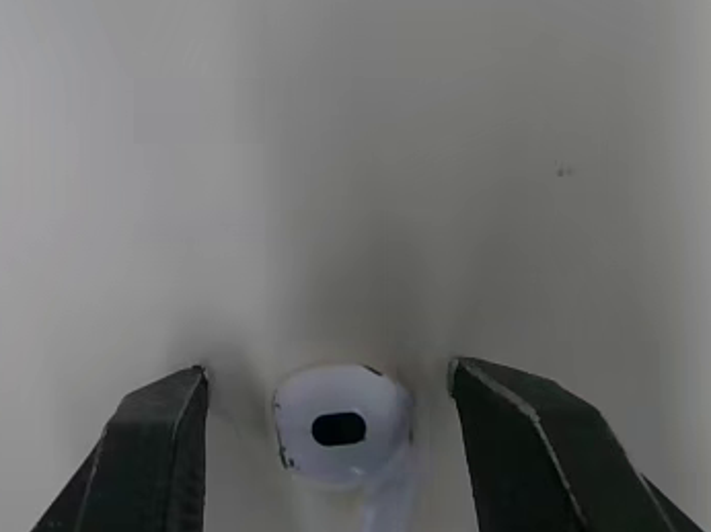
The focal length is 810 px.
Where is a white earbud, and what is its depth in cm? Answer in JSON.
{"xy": [340, 415], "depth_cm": 9.9}
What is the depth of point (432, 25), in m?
0.089
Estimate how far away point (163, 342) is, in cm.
10.1
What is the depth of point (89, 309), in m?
0.100
